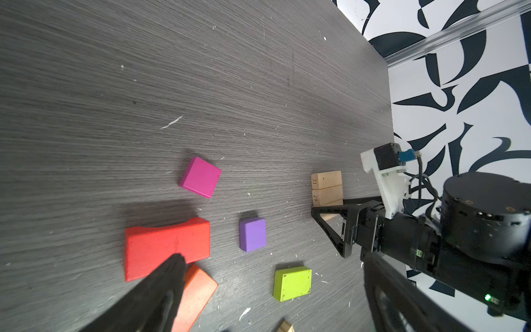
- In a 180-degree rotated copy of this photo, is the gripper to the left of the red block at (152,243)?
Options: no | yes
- yes
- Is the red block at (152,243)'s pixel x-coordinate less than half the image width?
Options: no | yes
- yes
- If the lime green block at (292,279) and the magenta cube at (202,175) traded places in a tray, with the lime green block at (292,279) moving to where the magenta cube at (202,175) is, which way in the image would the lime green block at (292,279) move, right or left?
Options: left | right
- left
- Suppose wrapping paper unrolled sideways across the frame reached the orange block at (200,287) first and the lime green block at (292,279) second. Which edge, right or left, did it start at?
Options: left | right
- left
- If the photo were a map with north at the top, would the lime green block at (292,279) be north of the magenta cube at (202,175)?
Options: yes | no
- no
